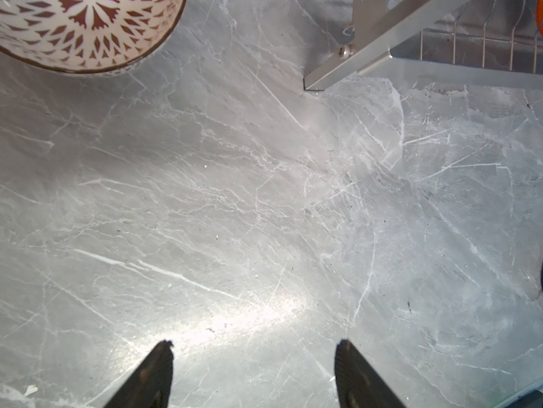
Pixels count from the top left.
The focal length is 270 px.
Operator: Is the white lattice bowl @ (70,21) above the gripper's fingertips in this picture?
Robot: Yes.
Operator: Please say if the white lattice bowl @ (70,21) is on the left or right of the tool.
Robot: Left, I think.
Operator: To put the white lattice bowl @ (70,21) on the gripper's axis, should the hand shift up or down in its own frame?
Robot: Go up.
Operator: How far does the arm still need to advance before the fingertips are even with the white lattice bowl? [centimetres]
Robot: 12.8 cm from the fingertips.
